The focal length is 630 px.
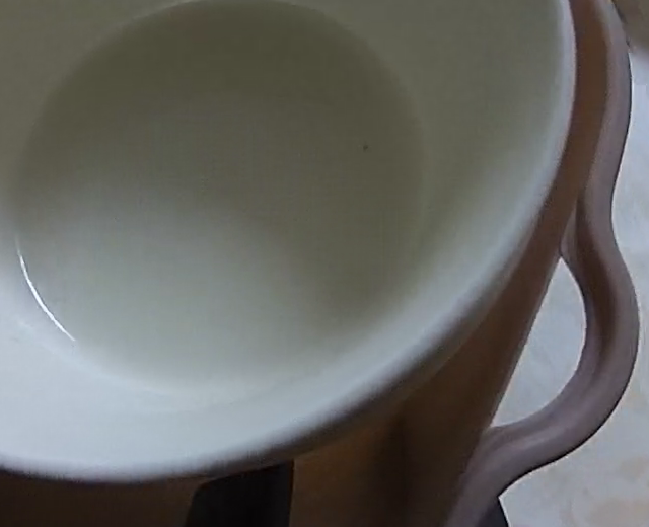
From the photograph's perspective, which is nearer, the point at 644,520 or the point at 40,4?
the point at 40,4

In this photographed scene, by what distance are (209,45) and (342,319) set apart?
0.069 meters

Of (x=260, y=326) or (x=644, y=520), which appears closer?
(x=260, y=326)

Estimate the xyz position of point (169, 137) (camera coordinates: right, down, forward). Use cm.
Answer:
(-3.3, -2.7, 12.7)

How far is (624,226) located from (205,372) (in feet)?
0.576

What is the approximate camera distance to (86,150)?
0.425 feet

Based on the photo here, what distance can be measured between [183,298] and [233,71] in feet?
0.164

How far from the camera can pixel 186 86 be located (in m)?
0.130

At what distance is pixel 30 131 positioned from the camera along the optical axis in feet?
0.432

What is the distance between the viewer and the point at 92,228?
0.405ft

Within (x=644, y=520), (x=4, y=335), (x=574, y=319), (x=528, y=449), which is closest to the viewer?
(x=528, y=449)

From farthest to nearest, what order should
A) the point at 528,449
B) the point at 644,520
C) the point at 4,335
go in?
the point at 644,520 → the point at 4,335 → the point at 528,449

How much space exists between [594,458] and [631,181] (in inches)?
4.29

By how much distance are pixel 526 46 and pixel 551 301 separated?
0.145m

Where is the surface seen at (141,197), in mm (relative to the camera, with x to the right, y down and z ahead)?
(-38, -14, 124)

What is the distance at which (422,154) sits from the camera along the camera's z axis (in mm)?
114

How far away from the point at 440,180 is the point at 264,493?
6.0 cm

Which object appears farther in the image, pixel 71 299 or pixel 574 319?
pixel 574 319

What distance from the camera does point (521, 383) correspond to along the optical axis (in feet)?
0.648

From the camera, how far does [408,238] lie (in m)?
0.109

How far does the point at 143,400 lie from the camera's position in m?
0.104

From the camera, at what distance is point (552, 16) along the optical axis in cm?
7.3

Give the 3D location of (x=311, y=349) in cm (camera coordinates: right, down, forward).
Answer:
(-0.2, 1.5, 10.7)
